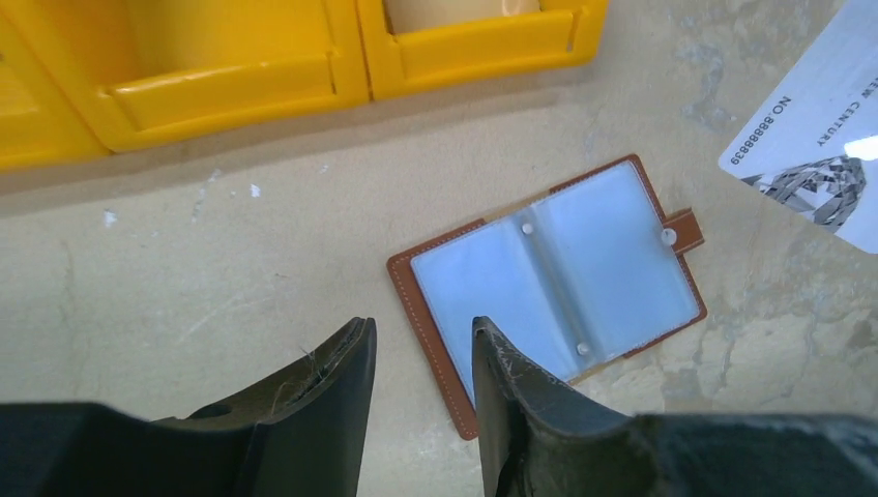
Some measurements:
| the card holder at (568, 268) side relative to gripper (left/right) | right |
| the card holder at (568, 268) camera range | 243mm |
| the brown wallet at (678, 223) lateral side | right |
